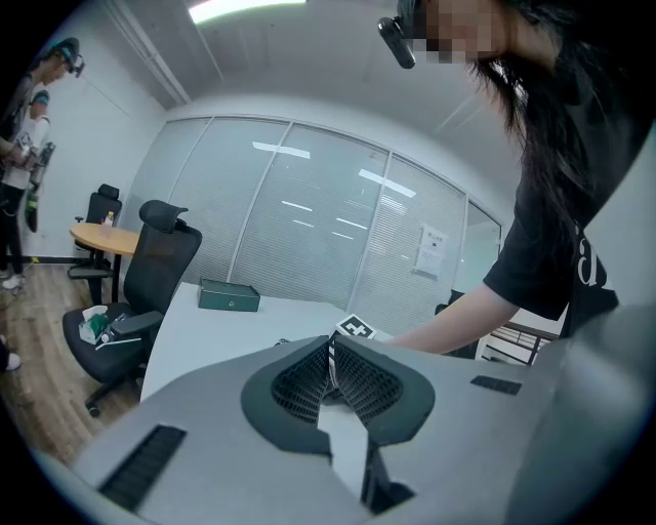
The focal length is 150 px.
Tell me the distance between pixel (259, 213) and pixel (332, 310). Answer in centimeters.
Close to 101 centimeters.

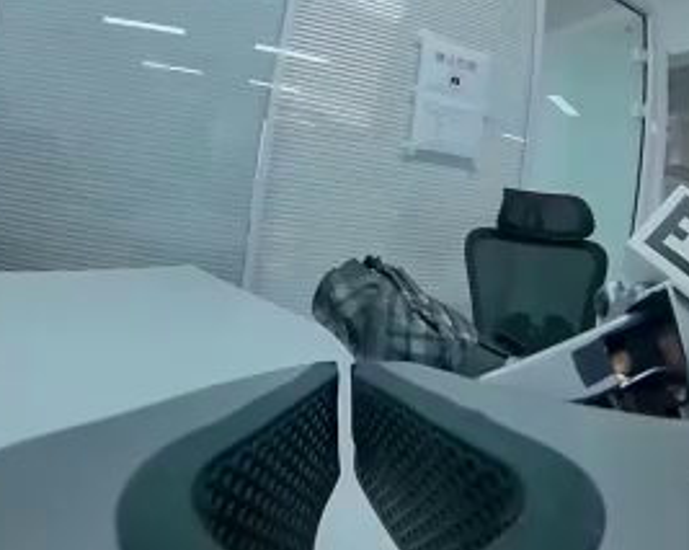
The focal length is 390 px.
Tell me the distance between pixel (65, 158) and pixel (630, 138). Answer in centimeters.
Close to 260 centimeters.

